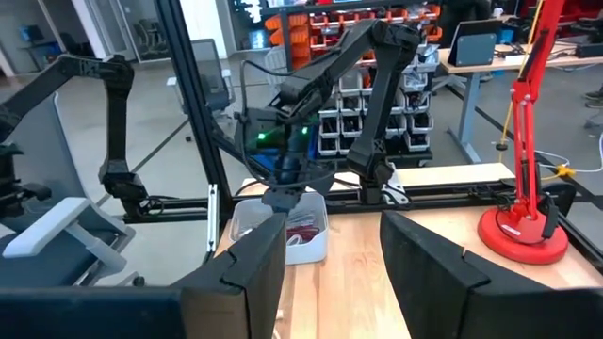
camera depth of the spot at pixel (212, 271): 6.3 cm.
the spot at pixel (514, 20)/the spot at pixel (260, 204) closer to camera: The spot at pixel (260, 204).
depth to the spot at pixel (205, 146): 66.4 cm.
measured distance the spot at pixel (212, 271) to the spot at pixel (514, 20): 325.9 cm.
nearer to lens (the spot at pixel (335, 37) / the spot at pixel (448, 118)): The spot at pixel (335, 37).
